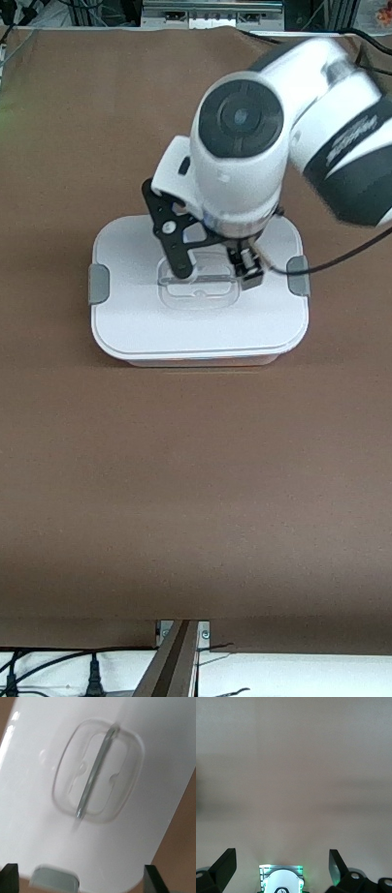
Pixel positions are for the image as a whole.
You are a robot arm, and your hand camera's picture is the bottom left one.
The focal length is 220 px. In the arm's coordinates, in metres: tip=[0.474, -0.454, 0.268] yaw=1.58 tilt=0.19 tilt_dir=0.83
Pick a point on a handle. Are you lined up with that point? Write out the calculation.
Handle: at (95, 771)
Where the gripper would land: (73, 813)
Offset right in the picture ~ 0.029 m
Offset up in the picture ~ 0.053 m
Picture right, in the arm's axes = (cos(yaw), sin(yaw)) = (cos(1.58), sin(1.58)) = (-0.009, 1.000)
Picture up, in the arm's axes = (-sin(yaw), cos(yaw)) = (-1.000, -0.009)
Move = offset right * picture right + offset up * picture up = 0.029 * (-0.009, 1.000) + 0.053 * (-1.000, -0.009) = (-0.053, 0.029) m
New position = tip + move = (0.474, -0.454) + (-0.053, 0.029) = (0.421, -0.425) m
Length of the move = sqrt((-0.053)**2 + 0.029**2) = 0.060 m
Lined up (within 0.02 m)? 0.060 >= 0.02, so no
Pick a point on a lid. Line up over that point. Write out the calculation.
Lid: at (151, 715)
Where the gripper would land: (73, 813)
Offset right in the picture ~ 0.101 m
Offset up in the picture ~ 0.120 m
Picture right, in the arm's axes = (cos(yaw), sin(yaw)) = (cos(1.58), sin(1.58)) = (-0.009, 1.000)
Picture up, in the arm's axes = (-sin(yaw), cos(yaw)) = (-1.000, -0.009)
Move = offset right * picture right + offset up * picture up = 0.101 * (-0.009, 1.000) + 0.120 * (-1.000, -0.009) = (-0.121, 0.100) m
New position = tip + move = (0.474, -0.454) + (-0.121, 0.100) = (0.353, -0.354) m
Length of the move = sqrt((-0.121)**2 + 0.100**2) = 0.157 m
Already lined up (within 0.02 m)? 0.157 >= 0.02, so no
